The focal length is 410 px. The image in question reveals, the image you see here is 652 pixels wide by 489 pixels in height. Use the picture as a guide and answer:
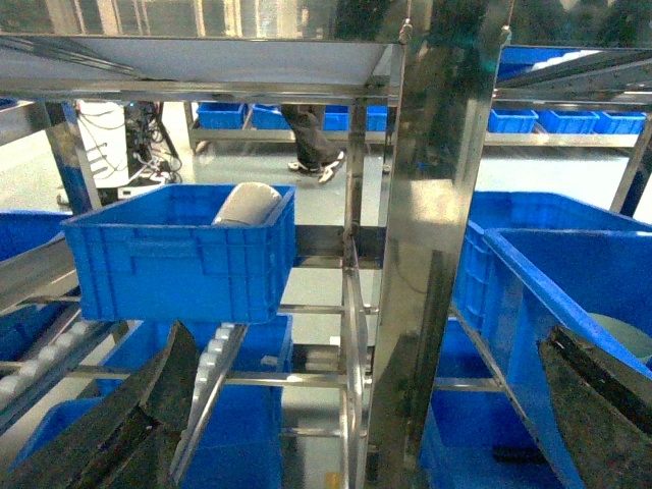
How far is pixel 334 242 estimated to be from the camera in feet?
3.297

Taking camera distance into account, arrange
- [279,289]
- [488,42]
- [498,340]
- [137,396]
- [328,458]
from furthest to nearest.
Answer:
1. [328,458]
2. [279,289]
3. [498,340]
4. [488,42]
5. [137,396]

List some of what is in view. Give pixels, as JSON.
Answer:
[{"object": "shiny upright post", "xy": [428, 255]}]

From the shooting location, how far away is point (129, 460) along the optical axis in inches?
2.83

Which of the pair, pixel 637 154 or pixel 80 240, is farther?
pixel 637 154

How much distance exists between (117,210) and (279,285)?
33.4 centimetres

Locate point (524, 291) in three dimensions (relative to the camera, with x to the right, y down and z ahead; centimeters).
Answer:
(21.4, 4.2, 47.2)

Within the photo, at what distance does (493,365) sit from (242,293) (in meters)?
0.377

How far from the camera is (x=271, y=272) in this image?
662 millimetres

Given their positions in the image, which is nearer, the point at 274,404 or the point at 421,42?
the point at 421,42

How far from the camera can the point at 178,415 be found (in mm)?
88

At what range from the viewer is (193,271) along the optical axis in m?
0.617

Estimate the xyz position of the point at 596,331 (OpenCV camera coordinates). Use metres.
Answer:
(0.208, 0.061, 0.330)

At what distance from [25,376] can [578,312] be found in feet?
2.117

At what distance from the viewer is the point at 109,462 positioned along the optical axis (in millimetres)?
67

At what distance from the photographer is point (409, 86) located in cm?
15.7

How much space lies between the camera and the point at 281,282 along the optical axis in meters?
0.743

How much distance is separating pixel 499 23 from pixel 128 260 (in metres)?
0.586
